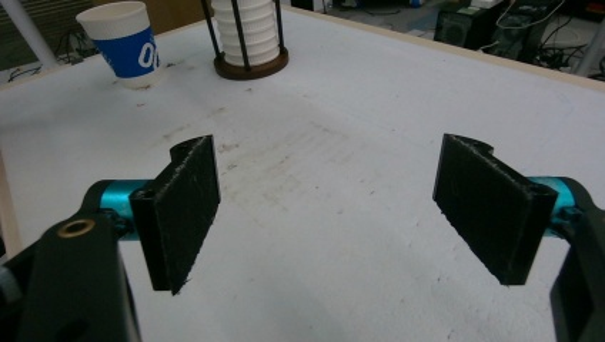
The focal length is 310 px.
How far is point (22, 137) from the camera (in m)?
0.35
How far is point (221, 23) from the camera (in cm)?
39.1
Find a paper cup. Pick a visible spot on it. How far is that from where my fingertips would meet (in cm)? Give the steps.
Where the fingertips would meet: at (327, 188), depth: about 11.2 cm
Paper cup: at (114, 23), depth: about 36.4 cm
Ahead = object depth - fingertip depth = 36.4 - 11.2 = 25.2 cm
Right of the fingertips: about -23.1 cm
Down from the fingertips: about -18.1 cm
Straight-line distance = sqrt(ahead^2 + right^2 + down^2) = sqrt(25.2^2 + (-23.1)^2 + (-18.1)^2) = 38.7 cm
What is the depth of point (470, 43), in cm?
151.8
